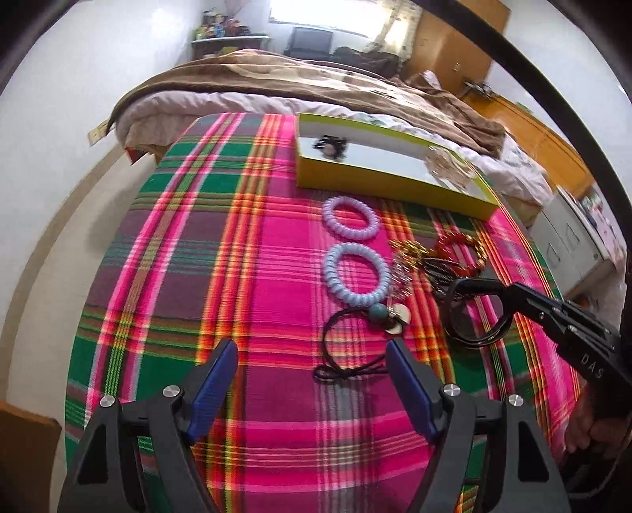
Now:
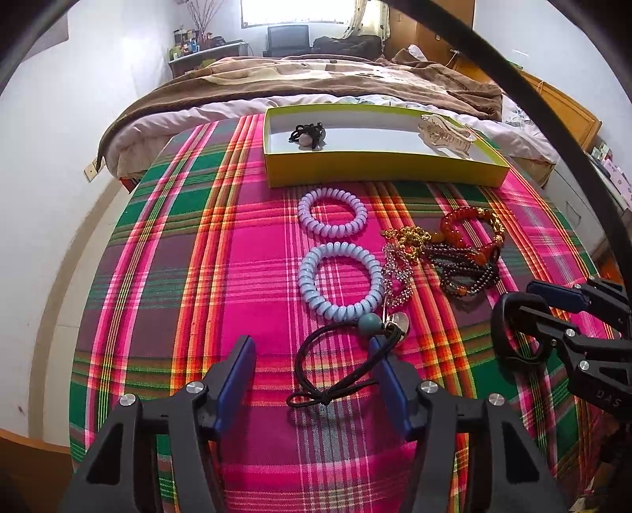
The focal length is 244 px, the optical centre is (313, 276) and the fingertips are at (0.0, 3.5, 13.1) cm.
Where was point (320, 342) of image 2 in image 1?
[338, 322]
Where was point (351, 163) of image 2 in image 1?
[368, 180]
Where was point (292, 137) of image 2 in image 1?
[317, 144]
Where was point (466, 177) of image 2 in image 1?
[461, 208]
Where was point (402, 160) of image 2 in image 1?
[411, 184]
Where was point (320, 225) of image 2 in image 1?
[341, 227]
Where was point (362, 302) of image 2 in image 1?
[373, 293]
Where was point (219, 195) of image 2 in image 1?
[249, 183]
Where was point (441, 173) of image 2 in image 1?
[441, 201]
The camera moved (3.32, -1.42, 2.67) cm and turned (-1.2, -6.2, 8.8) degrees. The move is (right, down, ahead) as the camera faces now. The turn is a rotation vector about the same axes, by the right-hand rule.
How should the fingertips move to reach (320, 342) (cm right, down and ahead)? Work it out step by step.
Match in image 1: (338, 322)
Lens distortion: small
Without the rotation = (338, 322) rotated by (1.2, 6.2, -8.8) degrees = (371, 311)
Disparity in x = 371 - 320 = 51 px
Pixels from centre = 371 - 313 = 58 px
Depth = (focal length * move right - pixels from centre * move ahead) / disparity = (244 * 3.32 - 58 * 2.67) / 51 = (810.08 - 154.86) / 51 = 655.22 / 51 = 12.8 cm
Right of the camera = (x - centre x) * depth / focal length = (320 - 313) * 12.8 / 244 = 0.4 cm
Down from the camera = (y - centre y) * depth / focal length = (342 - 276) * 12.8 / 244 = 3.5 cm
Offset = (right, down, depth) - fingertips = (0.4, 3.5, 12.8) - (0.0, 3.5, 13.1) = (0.4, 0.0, -0.3) cm
If I closed now, would that point be between the fingertips? yes
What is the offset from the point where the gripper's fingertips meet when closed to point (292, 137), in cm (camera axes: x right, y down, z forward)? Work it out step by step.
Match in image 1: (317, 144)
Lens distortion: noticeable, but triangulation still works here
Without the rotation = (317, 144) rotated by (1.2, 6.2, -8.8) degrees = (323, 136)
Disparity in x = 323 - 292 = 31 px
Pixels from centre = 323 - 313 = 10 px
Depth = (focal length * move right - pixels from centre * move ahead) / disparity = (244 * 3.32 - 10 * 2.67) / 31 = (810.08 - 26.7) / 31 = 783.38 / 31 = 25.3 cm
Right of the camera ~ -2.5 cm
Down from the camera ~ -16.4 cm
Offset = (right, down, depth) - fingertips = (-2.5, -16.4, 25.3) - (0.0, 3.5, 13.1) = (-2.5, -19.9, 12.2) cm
If I closed now, would that point be between the fingertips? no
